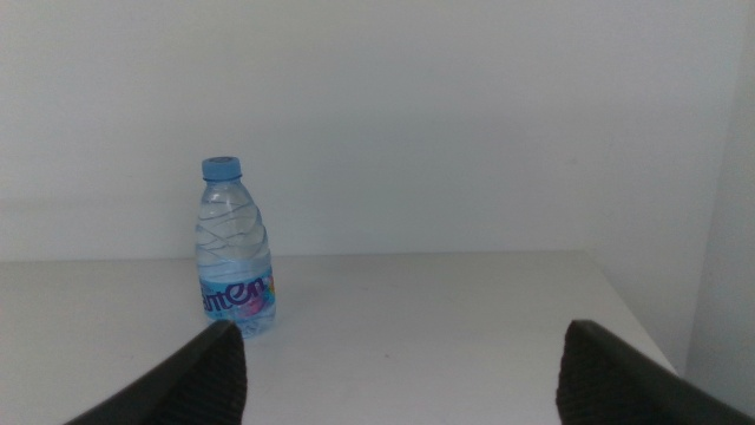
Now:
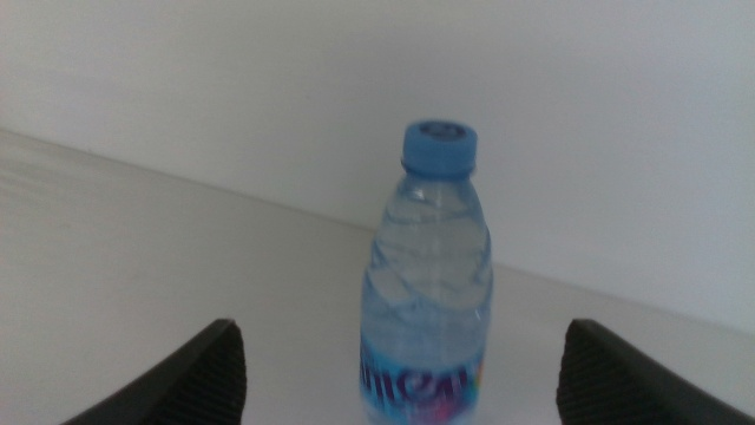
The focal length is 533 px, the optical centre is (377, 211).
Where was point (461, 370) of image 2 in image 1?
[260, 279]
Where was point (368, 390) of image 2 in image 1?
[210, 310]
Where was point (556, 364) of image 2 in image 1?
[320, 286]
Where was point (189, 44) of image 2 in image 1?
[24, 147]
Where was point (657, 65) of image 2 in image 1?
[332, 115]
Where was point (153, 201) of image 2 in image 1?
[9, 271]
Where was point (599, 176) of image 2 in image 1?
[323, 180]
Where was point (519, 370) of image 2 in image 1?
[300, 293]
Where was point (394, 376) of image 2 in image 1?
[223, 291]
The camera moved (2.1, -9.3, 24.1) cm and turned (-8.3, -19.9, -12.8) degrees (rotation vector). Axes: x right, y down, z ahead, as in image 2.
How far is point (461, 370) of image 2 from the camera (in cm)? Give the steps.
Same point in image 1: (260, 279)
Lens distortion: small
Without the rotation = (260, 279) rotated by (8.3, 19.9, 12.8) degrees = (443, 194)
Disparity in y = 194 - 370 = -176 px
Pixels from centre = 194 - 211 = -17 px
Depth = (focal length * move down - pixels from centre * move ahead) / disparity = (533 * (-9.3) - (-17) * 24.1) / (-176) = (-4956.9 - (-409.7)) / (-176) = -4547.2 / (-176) = 25.8 cm
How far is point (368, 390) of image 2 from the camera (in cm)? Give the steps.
Same point in image 1: (210, 310)
Lens distortion: small
Without the rotation = (210, 310) rotated by (8.3, 19.9, 12.8) degrees = (392, 212)
Disparity in y = 212 - 390 = -178 px
Pixels from centre = 212 - 211 = 1 px
Depth = (focal length * move down - pixels from centre * move ahead) / disparity = (533 * (-9.3) - 1 * 24.1) / (-178) = (-4956.9 - 24.1) / (-178) = -4981 / (-178) = 28.0 cm
